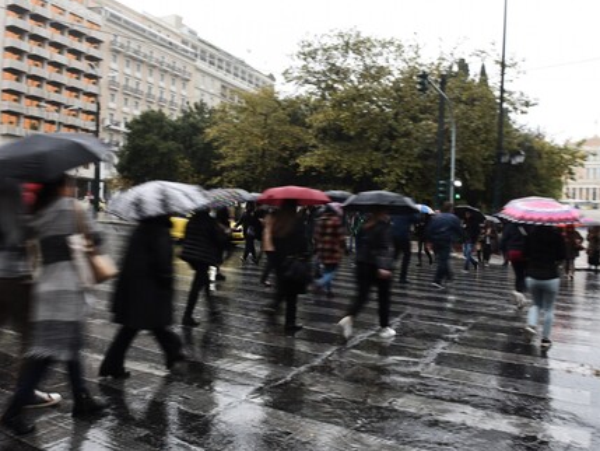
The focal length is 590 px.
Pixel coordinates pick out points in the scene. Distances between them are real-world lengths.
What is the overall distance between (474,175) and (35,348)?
30.5 metres

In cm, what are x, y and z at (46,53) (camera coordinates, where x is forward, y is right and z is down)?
(6509, -2853, -1932)

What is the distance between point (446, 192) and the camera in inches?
1015

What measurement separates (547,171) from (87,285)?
33976mm

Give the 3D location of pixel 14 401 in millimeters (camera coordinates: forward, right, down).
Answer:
(3946, -1953, 1202)

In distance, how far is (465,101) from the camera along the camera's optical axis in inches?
1200

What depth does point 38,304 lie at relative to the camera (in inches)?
156

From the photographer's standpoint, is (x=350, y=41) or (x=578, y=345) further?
(x=350, y=41)

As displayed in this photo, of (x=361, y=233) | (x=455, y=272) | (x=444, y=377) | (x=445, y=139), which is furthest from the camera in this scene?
(x=445, y=139)

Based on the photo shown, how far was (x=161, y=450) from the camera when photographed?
381 centimetres

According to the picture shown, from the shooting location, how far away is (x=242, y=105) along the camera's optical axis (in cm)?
3659

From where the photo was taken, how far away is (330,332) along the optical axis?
778 cm

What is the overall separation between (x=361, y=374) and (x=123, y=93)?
76675mm

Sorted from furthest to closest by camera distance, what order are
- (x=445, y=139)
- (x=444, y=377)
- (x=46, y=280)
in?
(x=445, y=139), (x=444, y=377), (x=46, y=280)

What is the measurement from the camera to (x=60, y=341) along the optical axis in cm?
398

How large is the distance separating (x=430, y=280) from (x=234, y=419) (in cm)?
1099

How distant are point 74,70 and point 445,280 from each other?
66.8 meters

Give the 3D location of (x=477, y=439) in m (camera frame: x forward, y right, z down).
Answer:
(4.34, 1.29, 1.55)

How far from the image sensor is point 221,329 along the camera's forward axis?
7.62 meters

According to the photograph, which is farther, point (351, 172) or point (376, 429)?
point (351, 172)

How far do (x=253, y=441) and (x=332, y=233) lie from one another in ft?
19.3

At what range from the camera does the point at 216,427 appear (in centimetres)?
426

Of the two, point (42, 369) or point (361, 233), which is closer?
point (42, 369)
